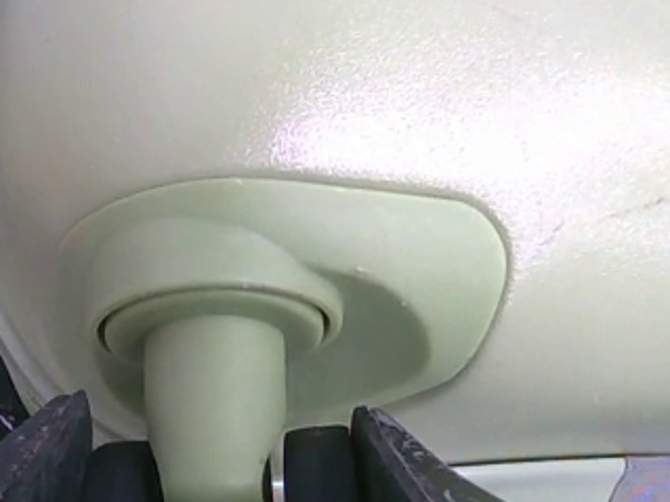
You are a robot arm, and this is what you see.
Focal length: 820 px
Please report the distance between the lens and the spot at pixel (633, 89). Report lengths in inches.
roughly 5.3 inches
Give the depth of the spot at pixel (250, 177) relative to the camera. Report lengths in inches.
roughly 4.7 inches
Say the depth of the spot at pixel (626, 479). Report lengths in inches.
roughly 6.8 inches
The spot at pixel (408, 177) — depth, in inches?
roughly 4.9 inches
